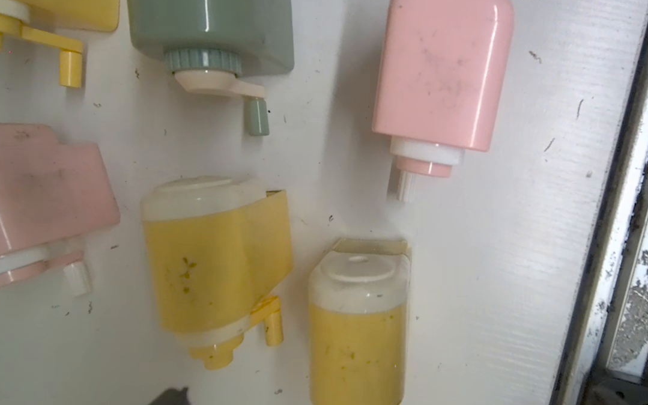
Need to know if the spot at pixel (97, 165) is further from the camera than the yellow sharpener at (355, 341). Write 1 for yes and 0 for no.
1

Depth of the spot at pixel (541, 331) from the viewer (centimeters)?
approx. 23.3 centimetres

Which is the more faraway one, the spot at pixel (604, 247) or the spot at pixel (79, 315)?
the spot at pixel (79, 315)

The spot at pixel (342, 106) — depth (centimeters)?
approx. 24.5 centimetres

Tell me if the spot at pixel (625, 374) is nearer to the camera than 50 centimetres. Write 1 for yes and 0 for no.
1

The spot at pixel (465, 191) is how far from the camera (centimeters)?
approx. 23.4 centimetres

